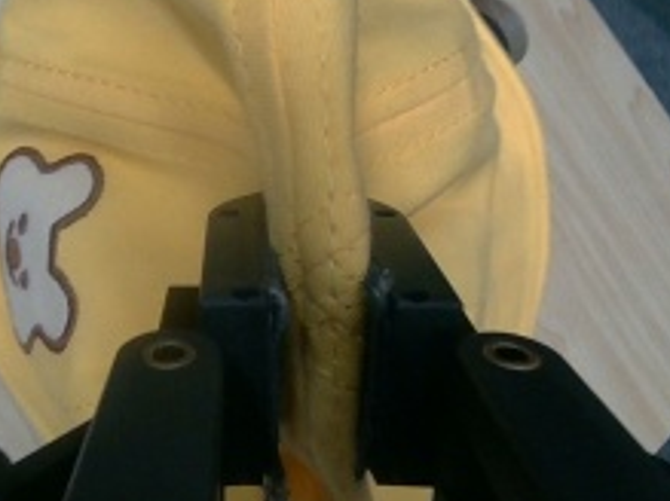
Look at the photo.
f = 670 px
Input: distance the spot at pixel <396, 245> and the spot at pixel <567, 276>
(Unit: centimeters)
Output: Around 33.8 cm, point to point.
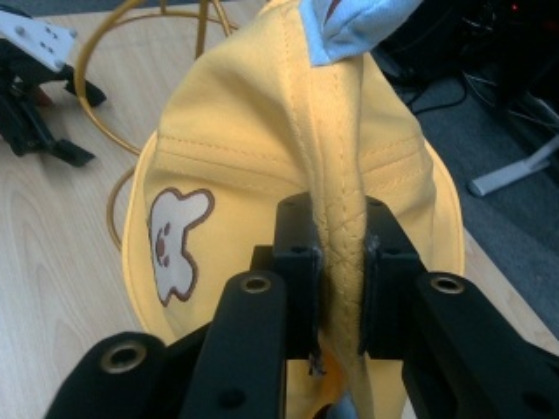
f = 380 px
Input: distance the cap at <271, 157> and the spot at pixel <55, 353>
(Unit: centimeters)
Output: Around 31.6 cm, point to point.
